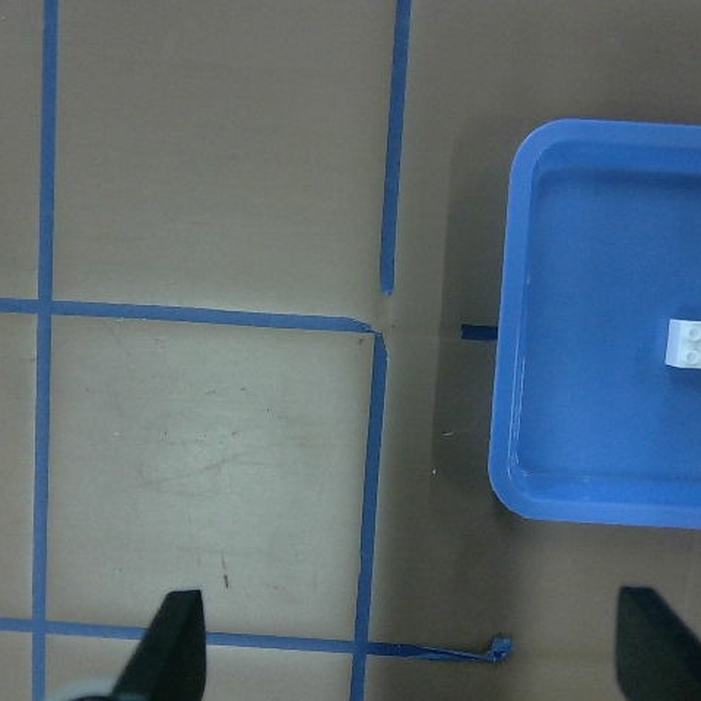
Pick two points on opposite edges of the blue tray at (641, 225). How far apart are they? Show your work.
True span ~ 26.5 cm
Opposite edges: (655, 525), (676, 126)
Span in the image = sqrt((676 - 655)**2 + (525 - 126)**2) = 400 px
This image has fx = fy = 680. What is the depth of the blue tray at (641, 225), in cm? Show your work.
Depth = focal length * true span / span in the image = 680 * 26.5 / 400 = 45.0 cm
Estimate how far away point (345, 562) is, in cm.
49.9
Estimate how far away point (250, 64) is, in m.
0.47
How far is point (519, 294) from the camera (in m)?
0.45
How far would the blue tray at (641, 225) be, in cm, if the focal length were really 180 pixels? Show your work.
Depth = focal length * true span / span in the image = 180 * 26.5 / 400 = 11.9 cm
